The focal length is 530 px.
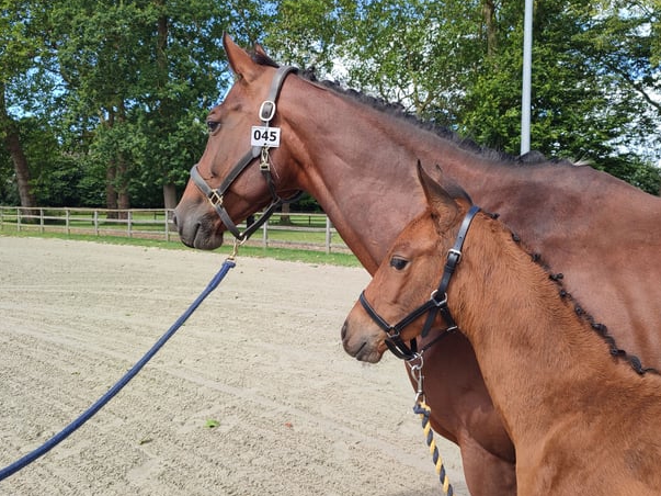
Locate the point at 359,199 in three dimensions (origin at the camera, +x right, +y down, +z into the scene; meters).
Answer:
(0.15, -0.26, 2.79)

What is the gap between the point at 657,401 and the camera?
1655 mm

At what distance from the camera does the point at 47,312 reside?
974cm

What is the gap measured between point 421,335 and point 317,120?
52.9 inches

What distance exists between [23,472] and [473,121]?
20976mm

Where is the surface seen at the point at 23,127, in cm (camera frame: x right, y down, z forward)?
(-2048, -803, 3562)

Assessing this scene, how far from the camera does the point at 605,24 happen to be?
21590 mm

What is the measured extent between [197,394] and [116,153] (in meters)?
24.9

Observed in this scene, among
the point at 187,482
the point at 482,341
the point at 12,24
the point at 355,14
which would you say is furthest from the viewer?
the point at 12,24

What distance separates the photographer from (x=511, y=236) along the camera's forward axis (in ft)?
6.92

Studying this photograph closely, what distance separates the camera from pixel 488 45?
24582 mm

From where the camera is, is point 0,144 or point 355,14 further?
point 0,144

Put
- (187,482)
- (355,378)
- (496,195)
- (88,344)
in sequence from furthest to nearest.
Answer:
(88,344) > (355,378) > (187,482) > (496,195)

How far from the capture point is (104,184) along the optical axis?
5081 cm

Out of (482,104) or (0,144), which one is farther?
(0,144)

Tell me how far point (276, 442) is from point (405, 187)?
2.86 metres

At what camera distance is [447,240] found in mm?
2152

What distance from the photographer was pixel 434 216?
2176 mm

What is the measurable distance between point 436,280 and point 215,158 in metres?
1.56

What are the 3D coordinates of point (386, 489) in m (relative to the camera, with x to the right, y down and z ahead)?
(0.41, 1.75, 3.85)

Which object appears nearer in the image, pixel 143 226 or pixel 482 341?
pixel 482 341

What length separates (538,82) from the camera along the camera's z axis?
830 inches

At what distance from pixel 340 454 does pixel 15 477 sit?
2.48 metres
